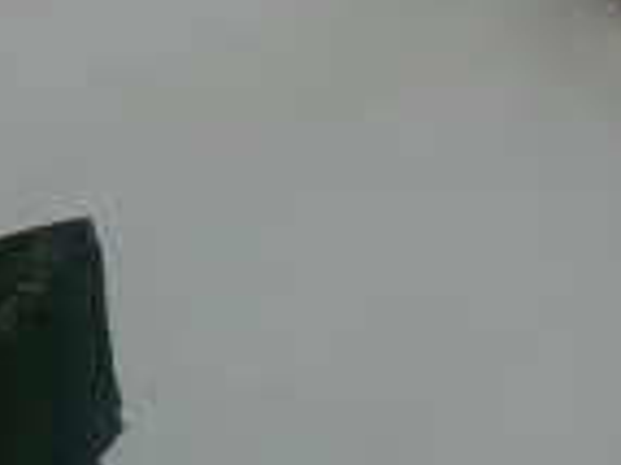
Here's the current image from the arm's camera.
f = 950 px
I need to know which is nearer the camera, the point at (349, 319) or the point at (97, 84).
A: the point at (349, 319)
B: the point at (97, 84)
A
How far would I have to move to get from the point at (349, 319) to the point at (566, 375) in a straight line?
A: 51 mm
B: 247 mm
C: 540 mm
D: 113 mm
A
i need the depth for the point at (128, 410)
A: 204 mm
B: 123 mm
A
